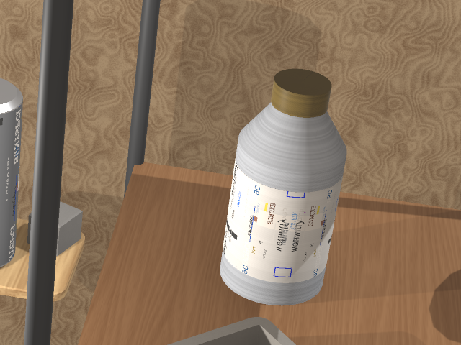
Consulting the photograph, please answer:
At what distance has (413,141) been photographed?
1461 millimetres

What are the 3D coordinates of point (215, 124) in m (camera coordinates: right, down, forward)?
(-0.015, -0.049, 1.432)

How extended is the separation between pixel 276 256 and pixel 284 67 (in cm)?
68.4

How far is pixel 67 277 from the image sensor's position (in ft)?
3.27

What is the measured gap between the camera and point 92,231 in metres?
1.49

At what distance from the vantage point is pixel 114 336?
0.71 meters

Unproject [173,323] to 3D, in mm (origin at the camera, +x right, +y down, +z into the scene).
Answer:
(-30, 79, 729)

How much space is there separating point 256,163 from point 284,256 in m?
0.06

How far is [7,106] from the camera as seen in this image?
3.050ft

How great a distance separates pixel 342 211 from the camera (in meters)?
0.85

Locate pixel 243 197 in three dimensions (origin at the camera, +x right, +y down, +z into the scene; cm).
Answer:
(0.7, 1.3, 73.3)

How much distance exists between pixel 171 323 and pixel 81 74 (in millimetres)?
694

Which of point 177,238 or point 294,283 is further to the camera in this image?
point 177,238

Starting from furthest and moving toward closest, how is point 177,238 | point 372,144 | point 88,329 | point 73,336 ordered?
point 73,336, point 372,144, point 177,238, point 88,329

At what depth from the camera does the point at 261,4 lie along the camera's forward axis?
1.37 meters

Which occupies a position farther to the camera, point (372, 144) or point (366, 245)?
point (372, 144)

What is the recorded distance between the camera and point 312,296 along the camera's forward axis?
0.76 m

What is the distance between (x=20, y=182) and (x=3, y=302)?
155 millimetres

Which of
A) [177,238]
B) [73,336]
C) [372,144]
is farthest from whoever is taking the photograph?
[73,336]

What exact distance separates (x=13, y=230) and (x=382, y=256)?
0.30 metres

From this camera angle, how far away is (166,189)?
845mm

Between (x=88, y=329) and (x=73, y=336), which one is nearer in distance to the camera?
(x=88, y=329)

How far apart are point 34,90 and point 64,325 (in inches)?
11.60
